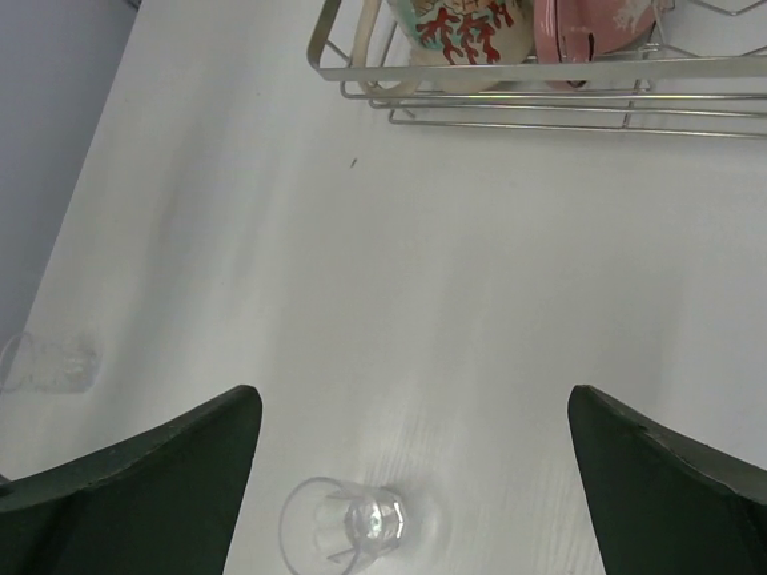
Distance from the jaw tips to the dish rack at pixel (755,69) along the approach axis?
Estimated 0.177 meters.

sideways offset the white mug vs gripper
0.019 meters to the right.

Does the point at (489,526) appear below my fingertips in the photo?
Yes.

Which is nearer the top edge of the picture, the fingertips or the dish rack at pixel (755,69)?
The dish rack at pixel (755,69) is closer to the top edge than the fingertips.

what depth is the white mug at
0.345 meters or so.

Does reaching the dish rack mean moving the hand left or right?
Right, as far as I can tell.

